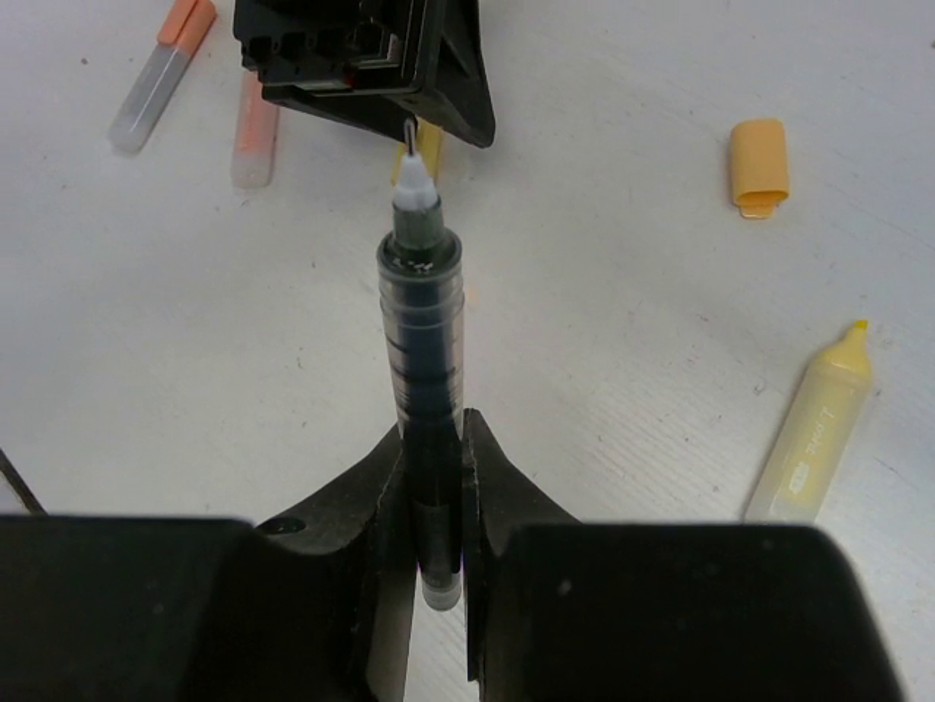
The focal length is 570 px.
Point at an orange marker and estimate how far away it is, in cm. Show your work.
Position in the image: (257, 123)
Opposite edges: (237, 128), (275, 133)
Span in the image = √((275 − 237)² + (133 − 128)²) = 38 px
Real span ≈ 2.3 cm
Distance from the camera = focal length × real span / span in the image = 570 × 2.3 / 38 = 34.5 cm
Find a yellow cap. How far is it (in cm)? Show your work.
Position in the image: (757, 139)
Opposite edges: (759, 119), (759, 217)
Span in the image = 217 − 119 = 98 px
Real span ≈ 4.6 cm
Distance from the camera = focal length × real span / span in the image = 570 × 4.6 / 98 = 26.8 cm
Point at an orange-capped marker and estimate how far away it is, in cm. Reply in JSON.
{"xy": [180, 50], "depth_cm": 37.6}
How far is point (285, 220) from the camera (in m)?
0.334
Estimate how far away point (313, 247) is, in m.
0.324
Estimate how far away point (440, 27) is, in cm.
20.4
